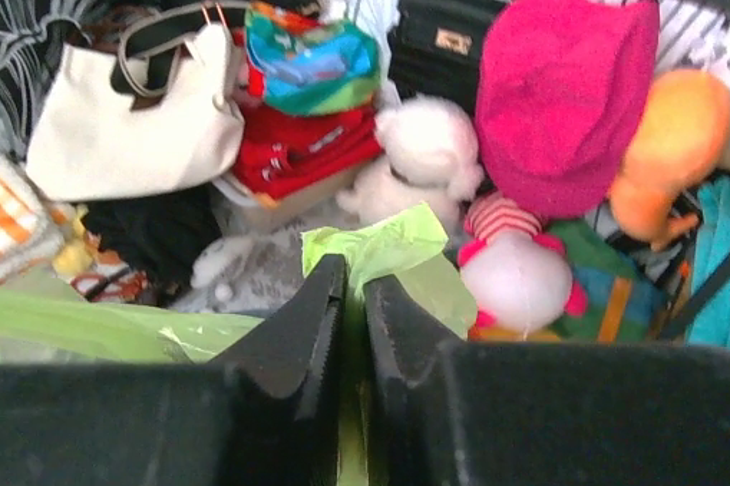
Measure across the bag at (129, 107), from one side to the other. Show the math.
Actual size ≈ 19.1 cm
Edges: (121, 41), (141, 195)
Size in pixels = √((141 − 121)² + (195 − 41)²) = 155 px
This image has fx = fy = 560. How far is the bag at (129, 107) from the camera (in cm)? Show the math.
Depth = focal length × actual size / size in pixels = 560 × 19.1 / 155 = 69.0 cm
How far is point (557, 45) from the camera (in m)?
0.48
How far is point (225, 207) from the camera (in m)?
0.76
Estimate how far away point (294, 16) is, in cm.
76.9
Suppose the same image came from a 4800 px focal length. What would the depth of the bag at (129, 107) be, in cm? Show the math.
Depth = focal length × actual size / size in pixels = 4800 × 19.1 / 155 = 591.5 cm
